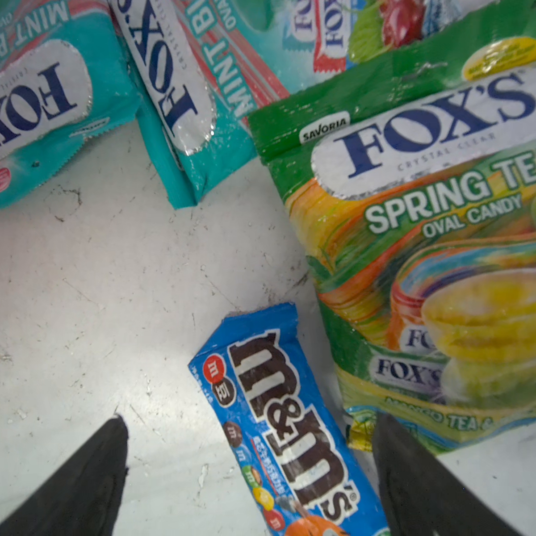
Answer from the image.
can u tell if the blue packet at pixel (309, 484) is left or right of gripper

right

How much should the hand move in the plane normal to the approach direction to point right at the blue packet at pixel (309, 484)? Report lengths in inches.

Go 1.1in to the right and 2.1in down.

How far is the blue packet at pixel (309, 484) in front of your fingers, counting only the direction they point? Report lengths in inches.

That'd be 0.5in.

